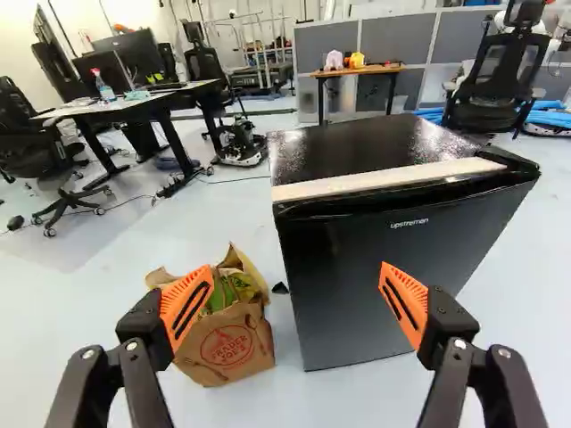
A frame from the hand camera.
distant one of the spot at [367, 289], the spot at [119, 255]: The spot at [119, 255]
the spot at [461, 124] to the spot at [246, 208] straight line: 1.86 meters
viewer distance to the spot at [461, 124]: 1.69 meters
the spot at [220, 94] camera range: 2.35 meters
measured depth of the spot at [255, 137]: 2.50 meters
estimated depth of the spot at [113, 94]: 1.65 meters
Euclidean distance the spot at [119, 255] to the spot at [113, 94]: 1.27 meters
